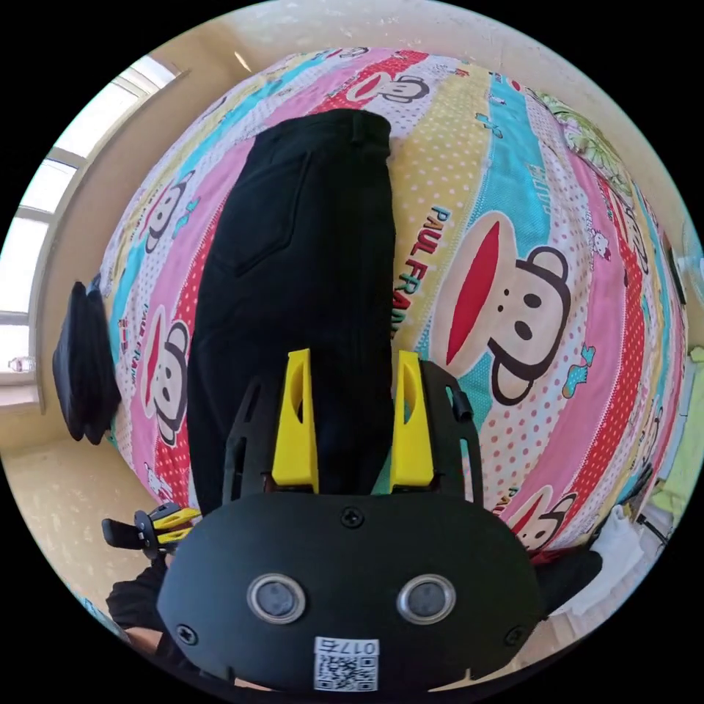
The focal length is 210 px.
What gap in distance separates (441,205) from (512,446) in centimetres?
26.6

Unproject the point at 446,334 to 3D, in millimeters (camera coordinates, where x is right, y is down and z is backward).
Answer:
(85, -23, -175)

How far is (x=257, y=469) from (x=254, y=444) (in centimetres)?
1.1

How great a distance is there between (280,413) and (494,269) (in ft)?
0.717

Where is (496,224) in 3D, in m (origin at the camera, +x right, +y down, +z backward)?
(0.153, -0.144, -0.158)

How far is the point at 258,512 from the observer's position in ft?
0.142

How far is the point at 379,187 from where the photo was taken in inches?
6.27

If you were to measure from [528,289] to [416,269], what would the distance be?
12.3cm

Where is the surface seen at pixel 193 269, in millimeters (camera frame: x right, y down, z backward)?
(-214, -121, -212)

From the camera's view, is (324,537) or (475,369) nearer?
(324,537)

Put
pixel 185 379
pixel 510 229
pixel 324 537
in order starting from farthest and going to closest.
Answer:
pixel 185 379, pixel 510 229, pixel 324 537

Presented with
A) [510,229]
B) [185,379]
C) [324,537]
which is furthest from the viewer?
[185,379]

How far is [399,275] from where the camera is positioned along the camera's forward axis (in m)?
0.179

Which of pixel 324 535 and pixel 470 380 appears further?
pixel 470 380

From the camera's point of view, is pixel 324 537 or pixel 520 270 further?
pixel 520 270

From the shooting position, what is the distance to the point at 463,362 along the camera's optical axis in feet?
0.572

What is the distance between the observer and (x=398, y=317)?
181 millimetres

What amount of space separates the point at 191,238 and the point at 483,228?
14.85 inches

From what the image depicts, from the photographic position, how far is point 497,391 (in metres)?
0.171

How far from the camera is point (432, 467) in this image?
61 mm

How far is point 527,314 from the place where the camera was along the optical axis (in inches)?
6.32

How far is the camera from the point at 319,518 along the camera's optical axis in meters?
0.043

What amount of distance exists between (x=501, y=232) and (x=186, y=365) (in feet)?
1.317
